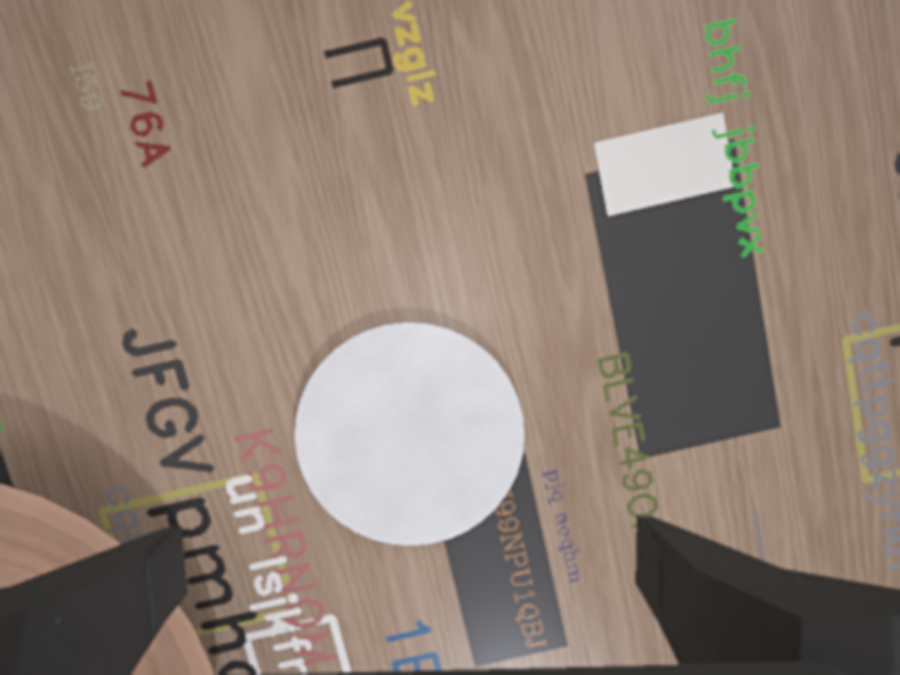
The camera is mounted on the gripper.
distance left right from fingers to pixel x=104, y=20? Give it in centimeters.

Should be 11.8 centimetres to the left.

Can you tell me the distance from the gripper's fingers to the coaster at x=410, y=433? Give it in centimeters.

Looks like 10.0 centimetres.

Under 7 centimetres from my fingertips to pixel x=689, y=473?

No

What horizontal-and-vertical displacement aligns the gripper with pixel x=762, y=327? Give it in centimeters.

I'd say 13.4 centimetres to the right and 3.8 centimetres up.

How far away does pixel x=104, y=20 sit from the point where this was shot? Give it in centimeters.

I'd say 20.8 centimetres.

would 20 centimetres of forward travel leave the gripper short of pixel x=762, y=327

No

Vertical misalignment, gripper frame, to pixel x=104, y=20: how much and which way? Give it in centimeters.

15.3 centimetres up.

